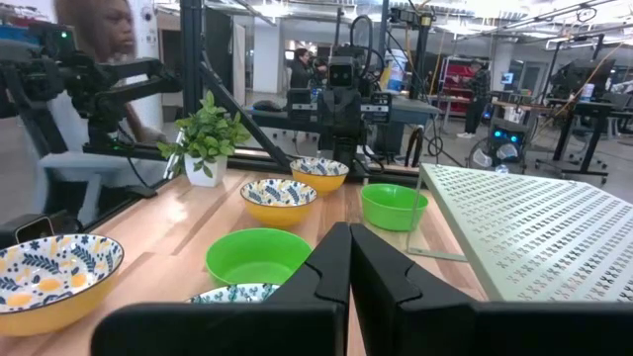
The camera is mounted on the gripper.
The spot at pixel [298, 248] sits 392 millimetres from the camera.
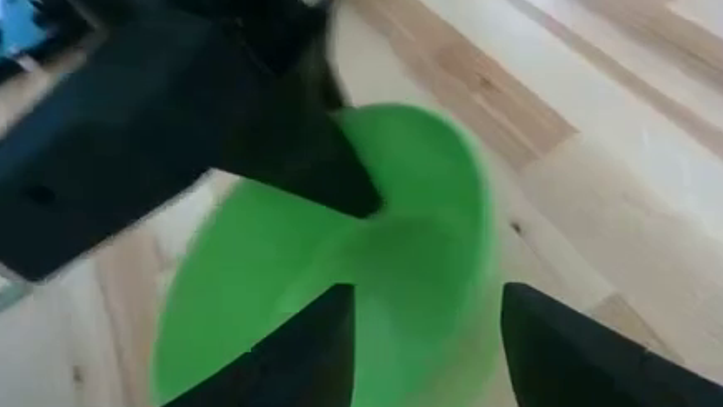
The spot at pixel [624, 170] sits 240 millimetres from the camera.
